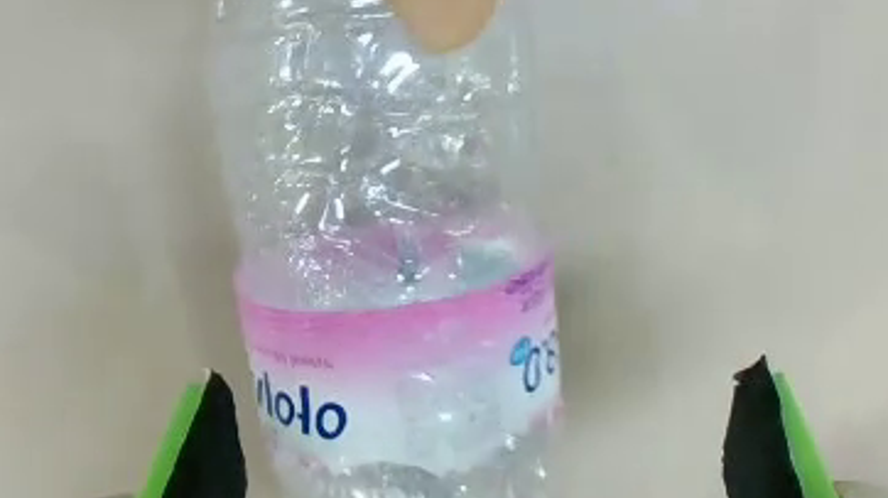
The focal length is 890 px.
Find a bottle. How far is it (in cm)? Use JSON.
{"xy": [391, 273], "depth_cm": 13.3}
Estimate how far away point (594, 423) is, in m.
0.195
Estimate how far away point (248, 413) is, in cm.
18.4
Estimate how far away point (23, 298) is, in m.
0.173
